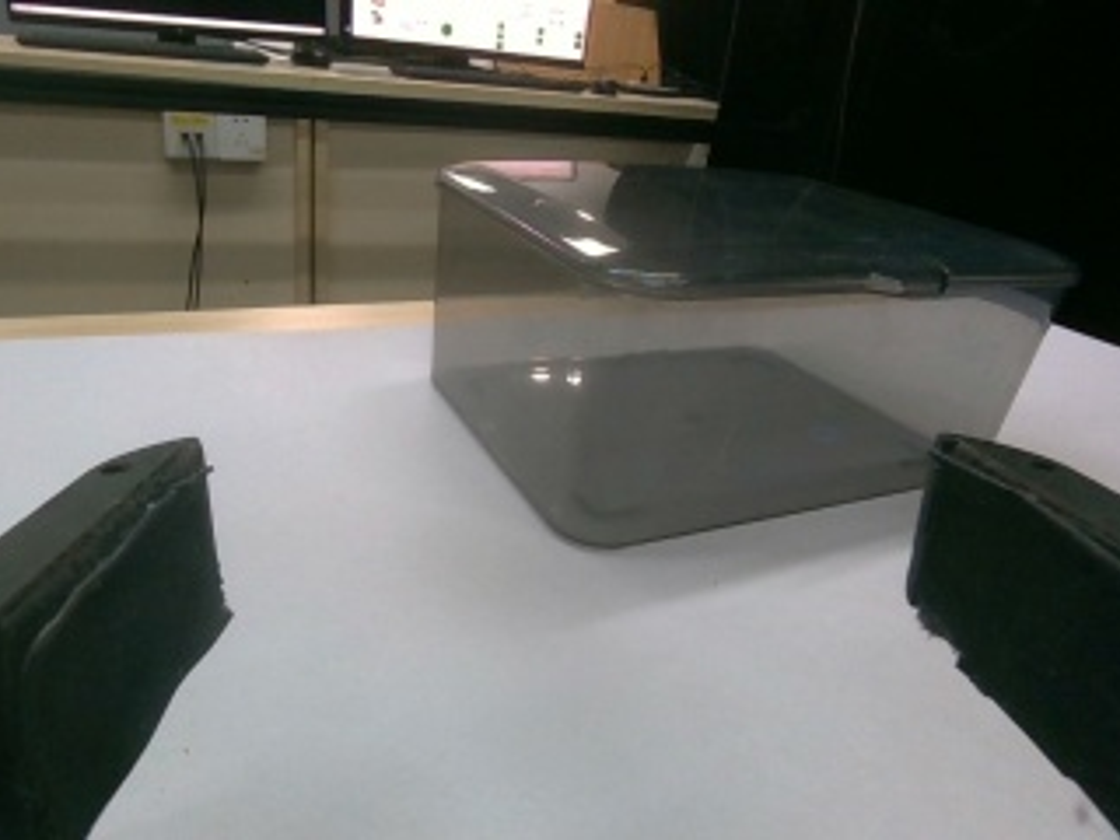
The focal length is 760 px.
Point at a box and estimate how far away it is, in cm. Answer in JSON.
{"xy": [726, 330], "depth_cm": 24.2}
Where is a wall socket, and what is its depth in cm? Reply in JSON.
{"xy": [232, 131], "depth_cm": 131.6}
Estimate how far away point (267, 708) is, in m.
0.20
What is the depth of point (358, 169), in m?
1.49
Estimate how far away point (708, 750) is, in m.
0.20
